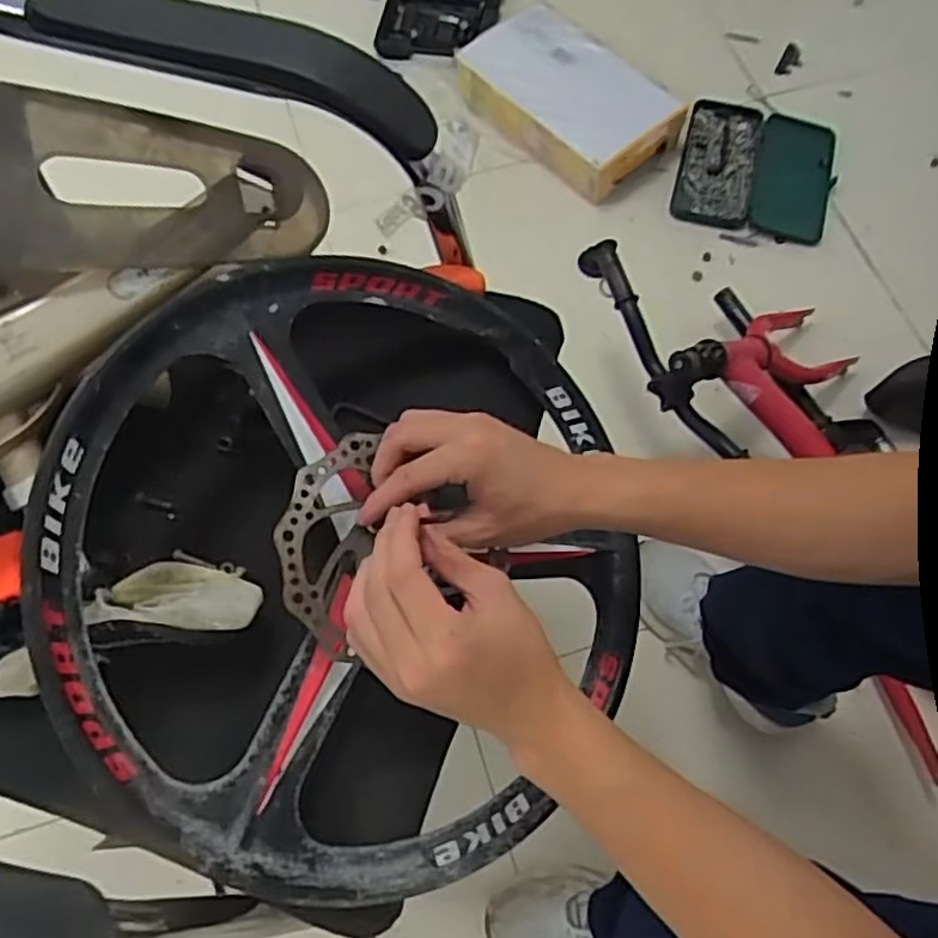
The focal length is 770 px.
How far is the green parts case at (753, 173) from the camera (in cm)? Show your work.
Endpoints: (682, 148), (835, 182)
Physical size ≈ 26.0 cm
Size in the image = √((835 − 682)² + (182 − 148)²) = 157 px
Distance from the camera = focal length × physical size / size in the image = 770 × 26.0 / 157 = 127.5 cm
